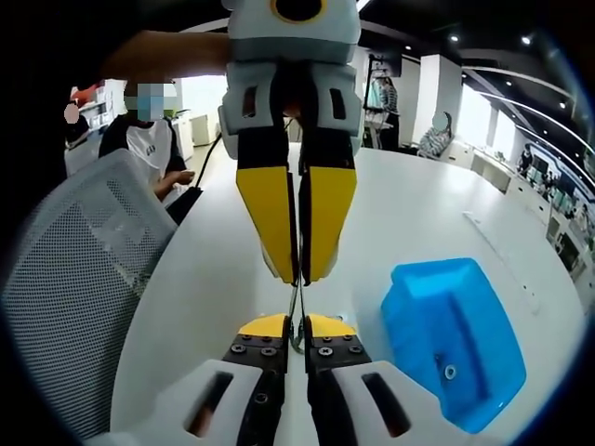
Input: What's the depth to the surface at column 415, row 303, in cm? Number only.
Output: 12.0
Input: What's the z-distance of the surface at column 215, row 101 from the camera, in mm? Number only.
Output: 3414
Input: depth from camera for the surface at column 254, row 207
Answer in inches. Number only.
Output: 2.9
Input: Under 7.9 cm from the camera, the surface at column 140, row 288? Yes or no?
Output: No.
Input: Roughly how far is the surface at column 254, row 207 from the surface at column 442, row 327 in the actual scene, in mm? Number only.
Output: 214
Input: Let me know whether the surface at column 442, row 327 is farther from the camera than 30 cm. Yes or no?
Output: No.
